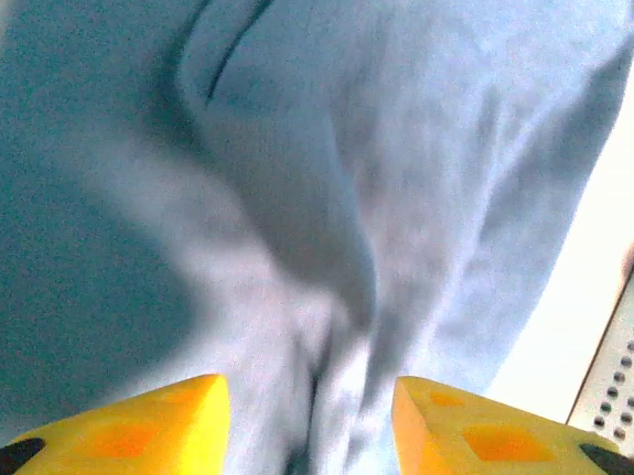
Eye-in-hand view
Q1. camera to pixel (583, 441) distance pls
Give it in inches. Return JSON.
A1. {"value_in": 2.5}

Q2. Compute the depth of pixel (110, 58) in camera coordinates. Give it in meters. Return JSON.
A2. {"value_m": 0.076}

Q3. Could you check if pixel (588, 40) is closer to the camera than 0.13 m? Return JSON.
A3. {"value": false}

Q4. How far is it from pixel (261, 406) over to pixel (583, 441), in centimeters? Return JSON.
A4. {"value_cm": 8.8}

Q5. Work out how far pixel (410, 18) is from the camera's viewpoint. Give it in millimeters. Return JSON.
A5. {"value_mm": 121}

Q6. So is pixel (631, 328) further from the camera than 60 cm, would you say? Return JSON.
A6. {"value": false}

